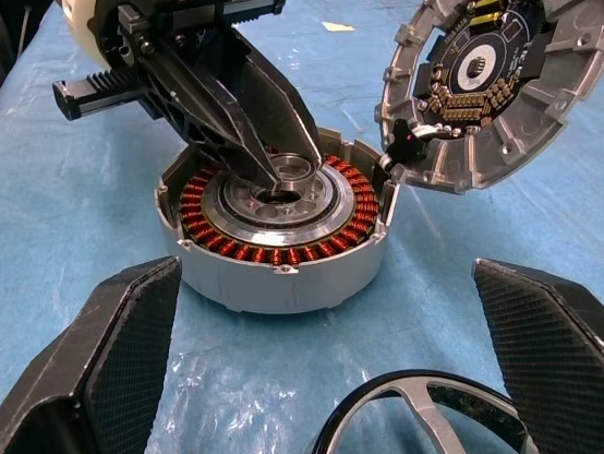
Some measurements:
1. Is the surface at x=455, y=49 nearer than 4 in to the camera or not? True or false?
False.
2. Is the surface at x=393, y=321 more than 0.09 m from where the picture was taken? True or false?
True.
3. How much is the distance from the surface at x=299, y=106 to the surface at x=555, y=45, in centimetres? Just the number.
8.4
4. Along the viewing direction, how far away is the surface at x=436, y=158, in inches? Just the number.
6.0
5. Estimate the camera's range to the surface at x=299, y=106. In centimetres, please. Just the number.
16.6
